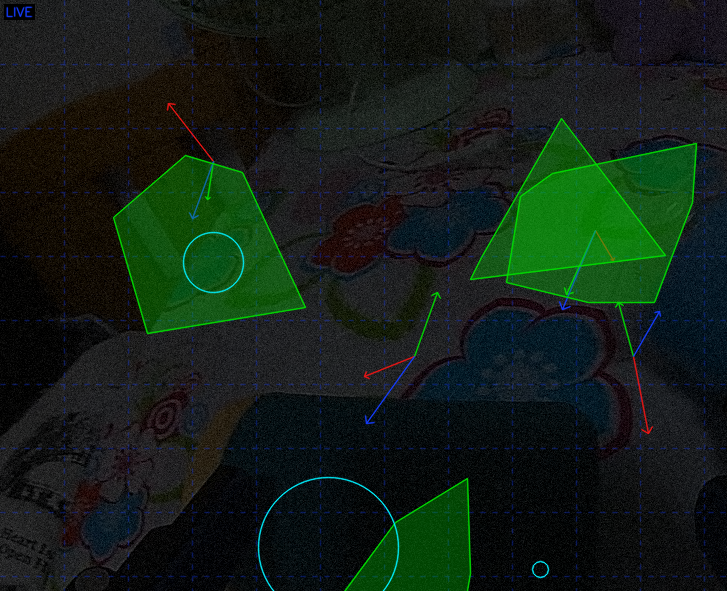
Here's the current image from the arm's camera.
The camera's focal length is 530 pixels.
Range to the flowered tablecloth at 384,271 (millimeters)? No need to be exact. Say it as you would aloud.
Two hundred seventy-four millimetres.
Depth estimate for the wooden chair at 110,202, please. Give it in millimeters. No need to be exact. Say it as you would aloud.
Six hundred seventy-eight millimetres.
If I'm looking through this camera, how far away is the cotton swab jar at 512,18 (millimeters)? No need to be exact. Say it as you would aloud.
Four hundred forty millimetres.
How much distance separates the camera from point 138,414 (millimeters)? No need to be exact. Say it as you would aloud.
Two hundred fifty-seven millimetres.
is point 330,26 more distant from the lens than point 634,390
Yes.
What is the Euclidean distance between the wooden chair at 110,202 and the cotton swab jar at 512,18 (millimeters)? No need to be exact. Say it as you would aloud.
Five hundred sixty-five millimetres.
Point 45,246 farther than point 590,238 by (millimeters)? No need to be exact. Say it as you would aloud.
Four hundred ninety-five millimetres.
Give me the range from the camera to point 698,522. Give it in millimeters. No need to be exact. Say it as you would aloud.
Ninety-two millimetres.
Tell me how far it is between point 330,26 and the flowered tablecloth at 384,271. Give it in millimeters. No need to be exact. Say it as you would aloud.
Two hundred sixty-nine millimetres.
